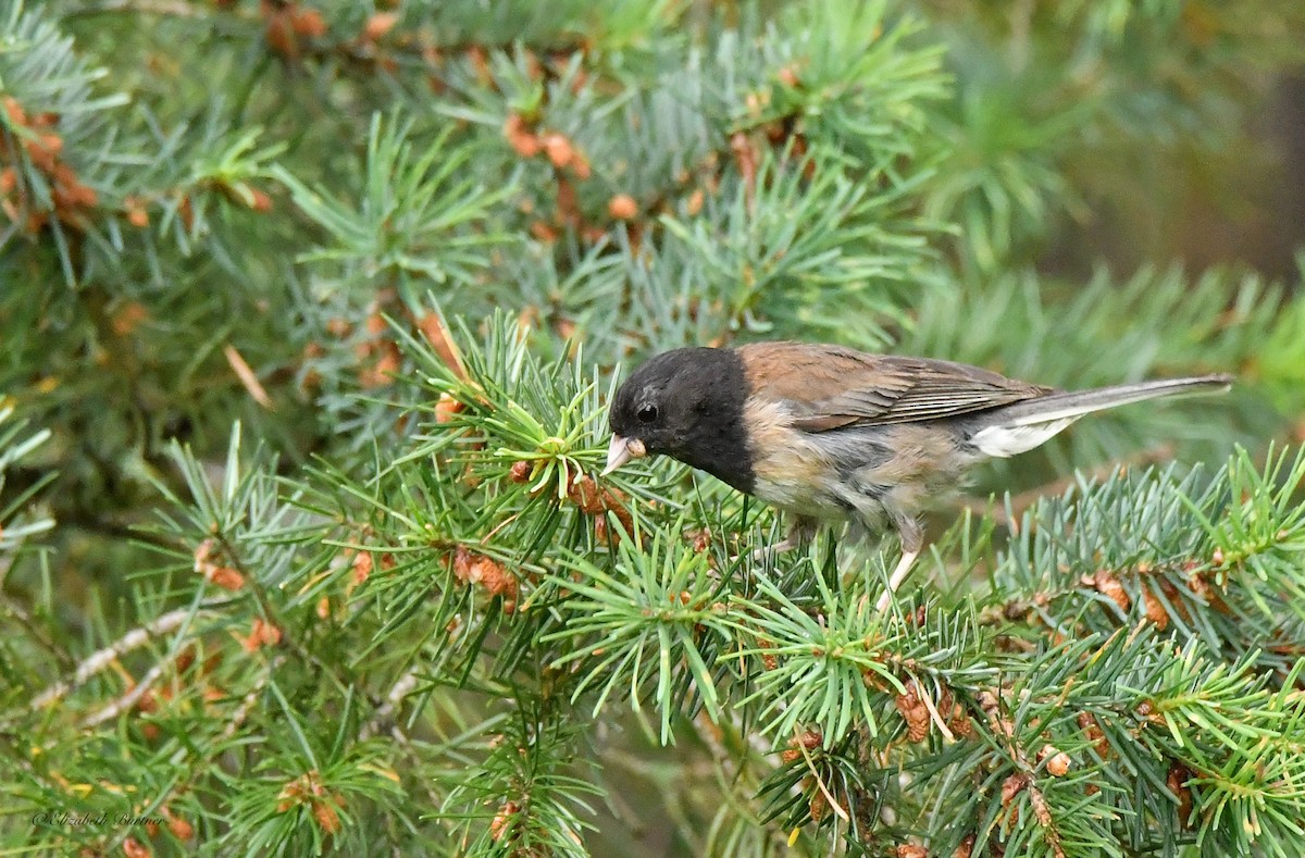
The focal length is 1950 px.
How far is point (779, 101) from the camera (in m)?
0.424
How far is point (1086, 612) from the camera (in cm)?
36.1
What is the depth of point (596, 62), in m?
0.444
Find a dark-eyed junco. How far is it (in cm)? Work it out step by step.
Position in the image: (843, 426)
Edges: (613, 426), (1225, 385)
Size in pixels = sqrt((1225 - 613)**2 + (426 - 385)**2) = 613 px
Physical size ~ 14.3 cm
Distance from the camera = focal length * physical size / size in pixels = 1950 * 14.3 / 613 = 45.5 cm
